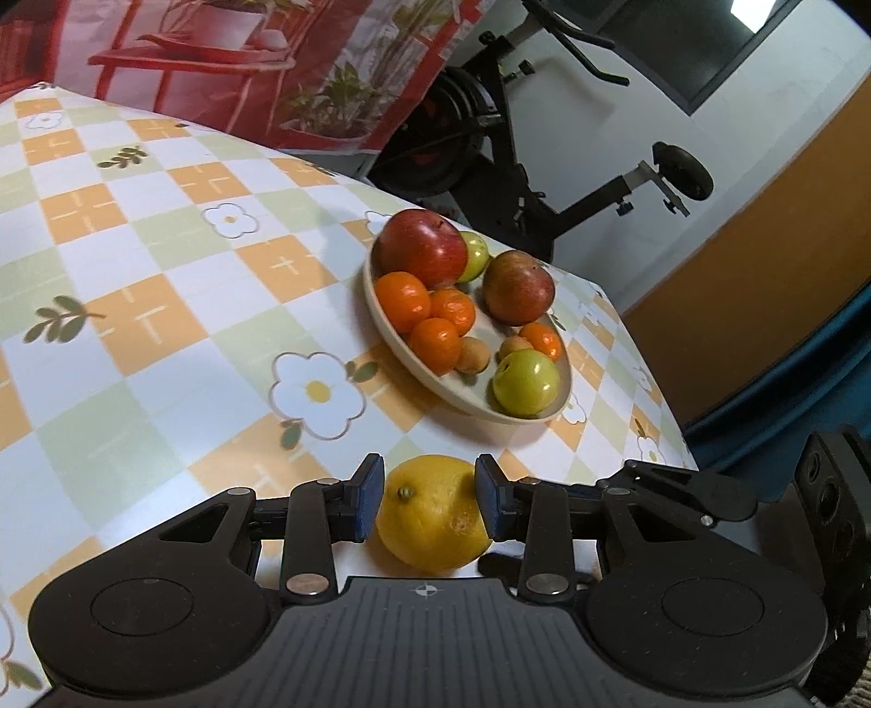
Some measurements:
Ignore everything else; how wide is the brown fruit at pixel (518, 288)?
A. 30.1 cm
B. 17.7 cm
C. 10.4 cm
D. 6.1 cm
D. 6.1 cm
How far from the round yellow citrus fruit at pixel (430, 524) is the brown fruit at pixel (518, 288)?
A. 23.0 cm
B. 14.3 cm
A. 23.0 cm
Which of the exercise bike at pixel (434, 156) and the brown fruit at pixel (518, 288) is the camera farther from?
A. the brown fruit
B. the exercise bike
B. the exercise bike
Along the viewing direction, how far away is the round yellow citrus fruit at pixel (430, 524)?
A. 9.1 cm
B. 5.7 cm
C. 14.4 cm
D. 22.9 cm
C. 14.4 cm
